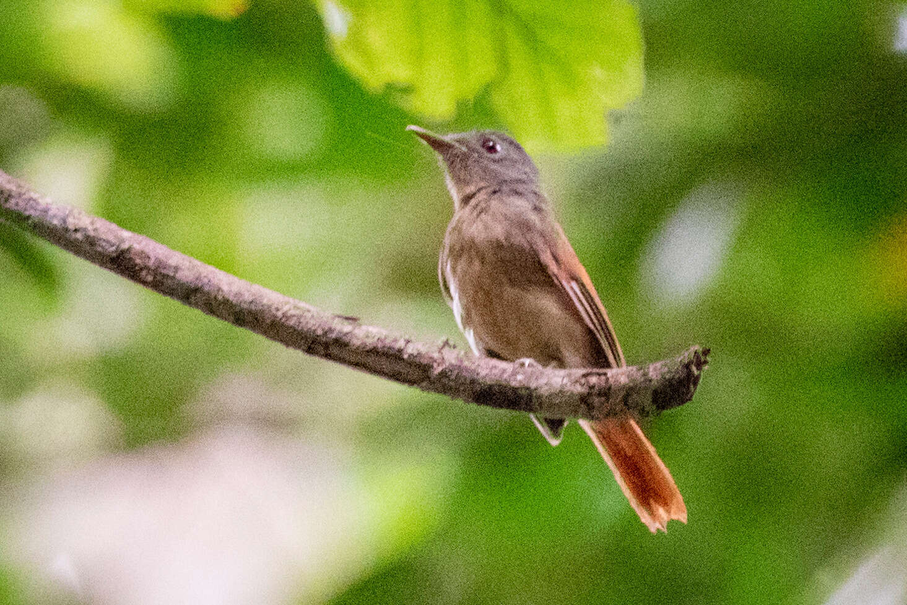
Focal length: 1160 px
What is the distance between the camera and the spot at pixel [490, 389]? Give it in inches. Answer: 13.5 in
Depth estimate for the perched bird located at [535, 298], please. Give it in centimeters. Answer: 39.2 cm
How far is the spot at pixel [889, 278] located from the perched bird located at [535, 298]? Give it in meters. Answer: 0.118 m
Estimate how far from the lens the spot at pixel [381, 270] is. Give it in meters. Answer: 0.418 m
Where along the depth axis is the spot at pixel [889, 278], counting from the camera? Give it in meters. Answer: 0.388 m
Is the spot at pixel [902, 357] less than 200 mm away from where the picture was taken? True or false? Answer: False
